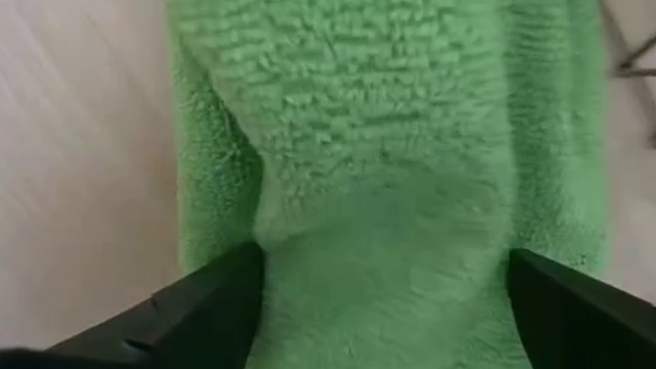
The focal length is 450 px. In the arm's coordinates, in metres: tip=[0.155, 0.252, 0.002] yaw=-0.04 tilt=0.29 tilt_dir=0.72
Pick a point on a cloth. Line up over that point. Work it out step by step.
Cloth: pixel (384, 244)
Where the gripper would land: (390, 259)
Error right in the picture ~ -0.003 m
Error up in the picture ~ 0.006 m
Picture right, in the arm's axes = (cos(yaw), sin(yaw)) = (cos(-0.04), sin(-0.04)) = (0.999, -0.040)
Picture up, in the arm's axes = (-sin(yaw), cos(yaw)) = (0.040, 0.999)
Move = error right * picture right + error up * picture up = -0.003 * (0.999, -0.040) + 0.006 * (0.040, 0.999) = (-0.003, 0.006) m
New position = tip + move = (0.155, 0.252) + (-0.003, 0.006) = (0.152, 0.258) m
Distance to move = sqrt((-0.003)**2 + 0.006**2) = 0.007 m
Lined up before the move (within 0.02 m)? 0.007 < 0.02, so yes
